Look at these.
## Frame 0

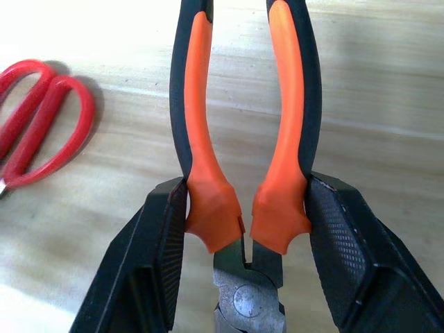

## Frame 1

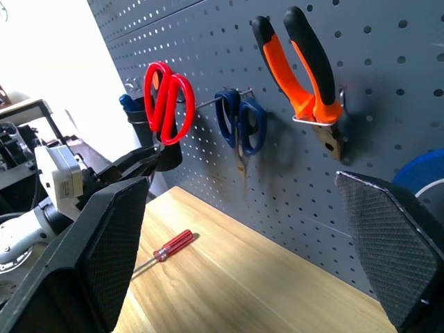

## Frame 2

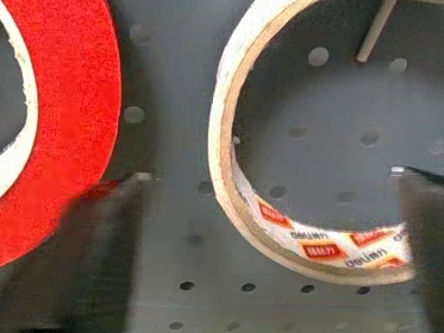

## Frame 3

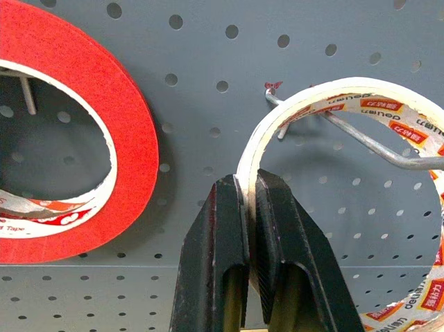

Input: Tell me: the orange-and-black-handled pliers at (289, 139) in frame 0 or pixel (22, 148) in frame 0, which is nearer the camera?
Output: The orange-and-black-handled pliers at (289, 139) in frame 0.
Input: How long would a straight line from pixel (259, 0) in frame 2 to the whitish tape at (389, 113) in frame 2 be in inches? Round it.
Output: 2 inches.
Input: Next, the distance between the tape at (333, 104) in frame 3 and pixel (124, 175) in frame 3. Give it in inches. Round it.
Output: 4 inches.
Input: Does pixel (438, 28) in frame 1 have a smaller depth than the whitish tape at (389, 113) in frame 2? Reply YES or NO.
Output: NO.
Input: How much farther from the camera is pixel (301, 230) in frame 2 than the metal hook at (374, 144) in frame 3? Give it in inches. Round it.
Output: 2 inches.
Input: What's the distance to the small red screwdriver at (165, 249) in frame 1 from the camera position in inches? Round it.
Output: 21 inches.
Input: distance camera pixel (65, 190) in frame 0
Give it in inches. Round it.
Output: 7 inches.
